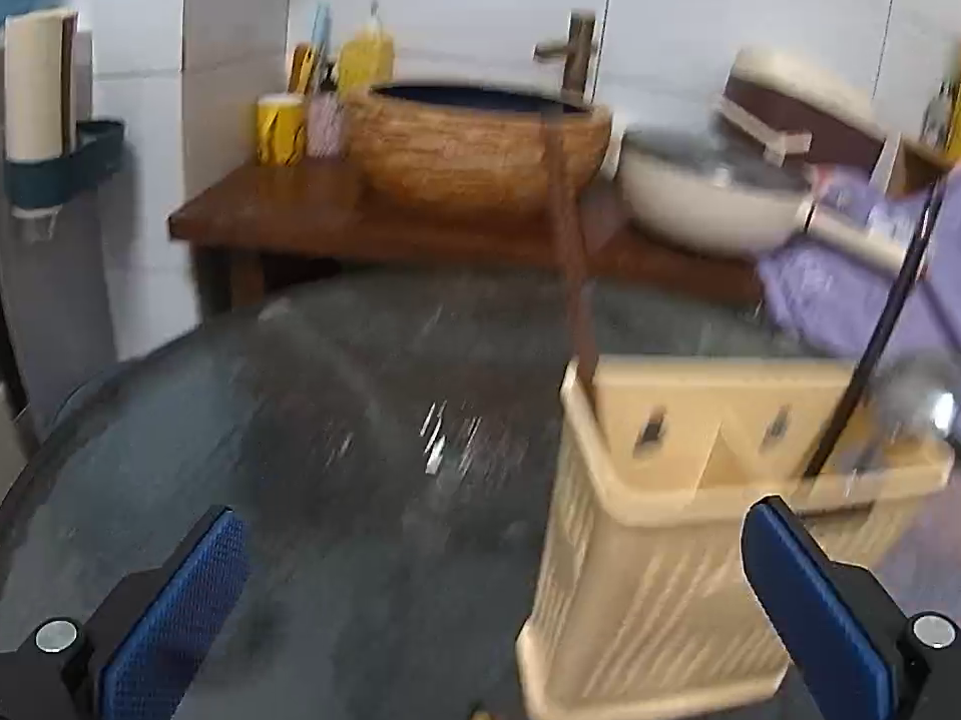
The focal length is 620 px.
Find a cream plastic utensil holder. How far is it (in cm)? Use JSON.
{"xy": [646, 625], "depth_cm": 19.3}
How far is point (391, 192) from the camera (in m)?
0.794
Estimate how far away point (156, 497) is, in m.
0.325
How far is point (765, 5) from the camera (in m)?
0.974
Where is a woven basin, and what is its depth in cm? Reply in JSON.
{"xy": [462, 150], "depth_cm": 71.2}
